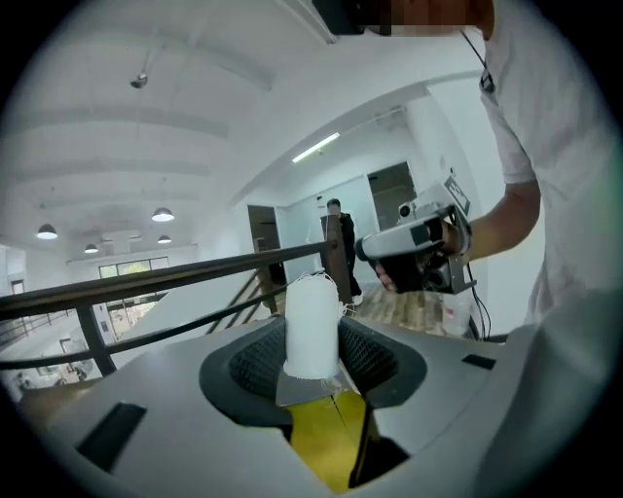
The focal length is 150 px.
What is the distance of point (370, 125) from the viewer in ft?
10.139

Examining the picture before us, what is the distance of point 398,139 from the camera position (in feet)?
9.213

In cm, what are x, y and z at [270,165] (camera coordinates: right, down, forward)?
(-73.4, -141.1, 227.5)

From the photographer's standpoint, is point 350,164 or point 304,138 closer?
point 304,138

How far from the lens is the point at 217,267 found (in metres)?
0.544

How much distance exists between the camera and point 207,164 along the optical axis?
3572 mm

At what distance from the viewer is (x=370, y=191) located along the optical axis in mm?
3479

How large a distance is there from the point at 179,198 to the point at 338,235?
636.9 centimetres

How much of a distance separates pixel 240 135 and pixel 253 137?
1.974 ft

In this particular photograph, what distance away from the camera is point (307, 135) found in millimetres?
1742

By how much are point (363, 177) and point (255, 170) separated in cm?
264.7

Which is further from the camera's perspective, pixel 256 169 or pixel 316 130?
pixel 256 169

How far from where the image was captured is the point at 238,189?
9.462 ft

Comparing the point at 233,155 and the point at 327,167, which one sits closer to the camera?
the point at 233,155

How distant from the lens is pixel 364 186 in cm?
354.8

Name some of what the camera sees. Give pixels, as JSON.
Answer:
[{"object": "yellow box", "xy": [336, 442]}]

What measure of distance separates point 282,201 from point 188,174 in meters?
3.341

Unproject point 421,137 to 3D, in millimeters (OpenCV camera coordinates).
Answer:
(2040, -2093, 2010)
